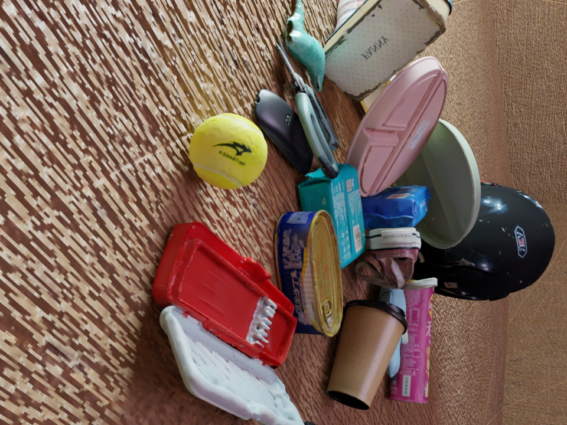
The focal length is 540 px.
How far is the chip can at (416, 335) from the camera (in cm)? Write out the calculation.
Opposite edges: (416, 280), (408, 401)
Actual span across the line of sight ≈ 21.8 cm
Span in the image = √((416 − 408)² + (401 − 280)²) = 121 px
Depth = focal length × actual span / span in the image = 540 × 21.8 / 121 = 97.3 cm
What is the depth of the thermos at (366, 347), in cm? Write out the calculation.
Opposite edges: (379, 300), (355, 408)
Actual span across the line of sight ≈ 15.1 cm
Span in the image = √((379 − 355)² + (408 − 300)²) = 111 px
Depth = focal length × actual span / span in the image = 540 × 15.1 / 111 = 73.5 cm
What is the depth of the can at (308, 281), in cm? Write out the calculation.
Opposite edges: (304, 211), (313, 333)
Actual span across the line of sight ≈ 14.1 cm
Span in the image = √((313 − 304)² + (333 − 211)²) = 122 px
Depth = focal length × actual span / span in the image = 540 × 14.1 / 122 = 62.4 cm
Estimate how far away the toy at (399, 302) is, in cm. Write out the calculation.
Opposite edges: (383, 288), (393, 377)
Actual span across the line of sight ≈ 14.7 cm
Span in the image = √((393 − 383)² + (377 − 288)²) = 90 px
Depth = focal length × actual span / span in the image = 540 × 14.7 / 90 = 88.2 cm
